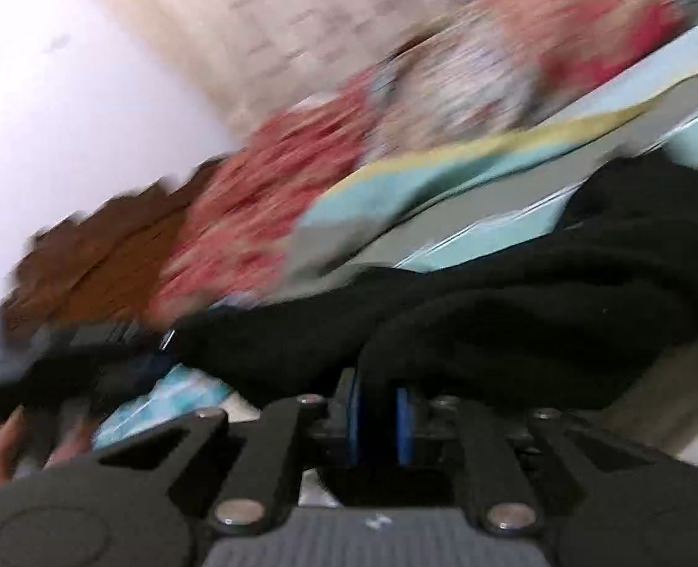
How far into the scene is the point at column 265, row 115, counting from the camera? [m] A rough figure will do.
1.60
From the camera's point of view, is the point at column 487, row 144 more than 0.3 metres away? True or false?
True
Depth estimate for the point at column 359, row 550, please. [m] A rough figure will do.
0.05
